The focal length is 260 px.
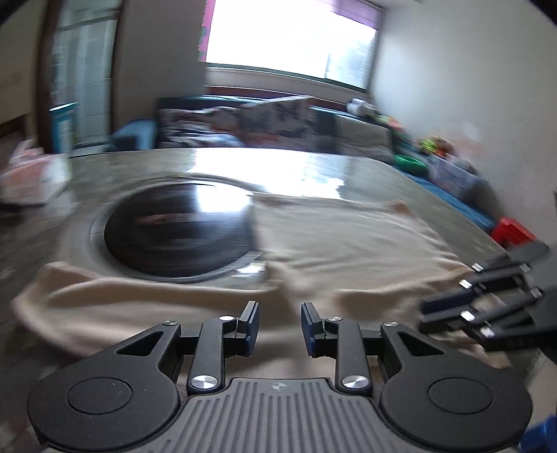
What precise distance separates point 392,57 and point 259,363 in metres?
3.44

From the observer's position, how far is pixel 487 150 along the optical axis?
5.075 ft

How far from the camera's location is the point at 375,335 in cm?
9.8

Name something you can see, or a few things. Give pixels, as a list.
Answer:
- red stool [513, 232]

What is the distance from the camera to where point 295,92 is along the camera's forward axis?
8.394 feet

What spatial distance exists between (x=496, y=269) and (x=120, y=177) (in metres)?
0.56

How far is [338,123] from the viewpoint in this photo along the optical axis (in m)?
2.13

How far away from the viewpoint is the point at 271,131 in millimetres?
1898

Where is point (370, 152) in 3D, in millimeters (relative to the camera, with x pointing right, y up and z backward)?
(822, 827, -2138)

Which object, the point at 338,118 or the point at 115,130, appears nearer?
the point at 115,130

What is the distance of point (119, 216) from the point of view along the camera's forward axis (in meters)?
0.30

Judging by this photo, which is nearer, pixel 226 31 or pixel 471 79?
pixel 471 79

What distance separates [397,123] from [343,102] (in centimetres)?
75.5

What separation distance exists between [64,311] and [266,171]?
1.395 ft

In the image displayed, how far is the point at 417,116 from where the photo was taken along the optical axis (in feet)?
7.30

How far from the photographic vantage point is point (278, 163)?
55.3 cm

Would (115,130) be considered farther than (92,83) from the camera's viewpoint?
No

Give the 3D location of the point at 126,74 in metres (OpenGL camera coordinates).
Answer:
(-1.199, 1.335, -1.437)
